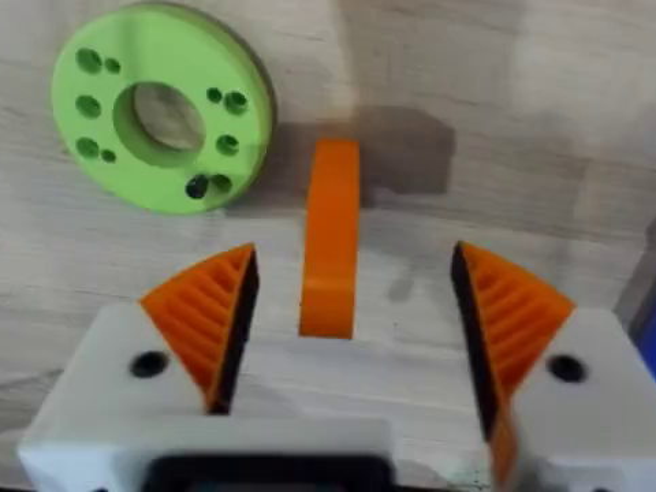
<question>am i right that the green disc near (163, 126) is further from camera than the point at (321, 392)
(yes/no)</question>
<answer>No.</answer>
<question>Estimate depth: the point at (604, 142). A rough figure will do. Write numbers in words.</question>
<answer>Twenty-three centimetres.</answer>
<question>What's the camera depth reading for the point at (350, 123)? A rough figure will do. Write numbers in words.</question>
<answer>Twenty-three centimetres.</answer>
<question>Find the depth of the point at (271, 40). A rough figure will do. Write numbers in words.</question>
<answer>Twenty-one centimetres.</answer>
